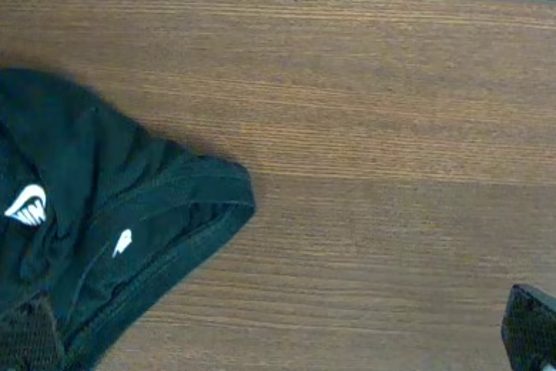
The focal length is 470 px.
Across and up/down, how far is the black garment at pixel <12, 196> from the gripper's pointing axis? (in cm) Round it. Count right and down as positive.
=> [-17, 8]
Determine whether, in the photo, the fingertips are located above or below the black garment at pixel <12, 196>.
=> below
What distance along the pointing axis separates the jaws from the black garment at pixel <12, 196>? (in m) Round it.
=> 0.17
